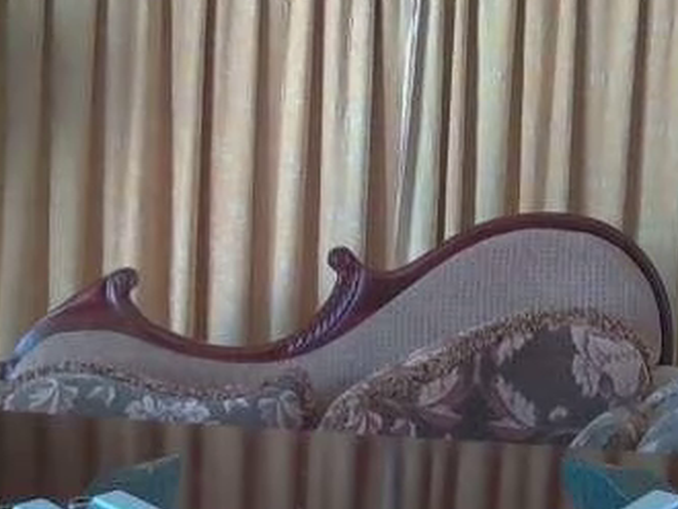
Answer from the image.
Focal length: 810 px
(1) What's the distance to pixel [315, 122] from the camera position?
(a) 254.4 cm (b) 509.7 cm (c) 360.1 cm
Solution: (a)
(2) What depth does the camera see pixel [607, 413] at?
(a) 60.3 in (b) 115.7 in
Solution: (a)
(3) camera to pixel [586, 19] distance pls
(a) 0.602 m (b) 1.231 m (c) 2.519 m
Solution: (c)
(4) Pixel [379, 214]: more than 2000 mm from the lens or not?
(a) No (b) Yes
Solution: (b)
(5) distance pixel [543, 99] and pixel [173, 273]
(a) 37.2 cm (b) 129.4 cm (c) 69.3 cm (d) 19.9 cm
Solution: (b)
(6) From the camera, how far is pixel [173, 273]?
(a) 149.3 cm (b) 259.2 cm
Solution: (b)
